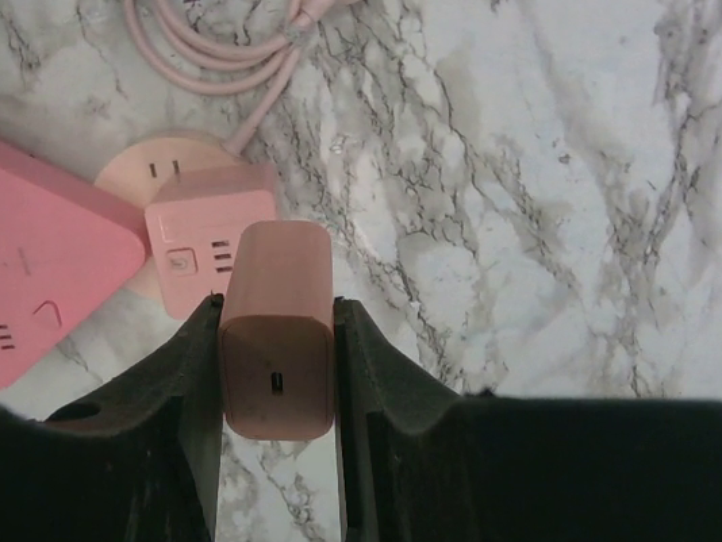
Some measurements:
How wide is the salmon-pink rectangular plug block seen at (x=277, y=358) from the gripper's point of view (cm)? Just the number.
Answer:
2.5
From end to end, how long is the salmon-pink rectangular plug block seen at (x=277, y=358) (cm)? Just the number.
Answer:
5.9
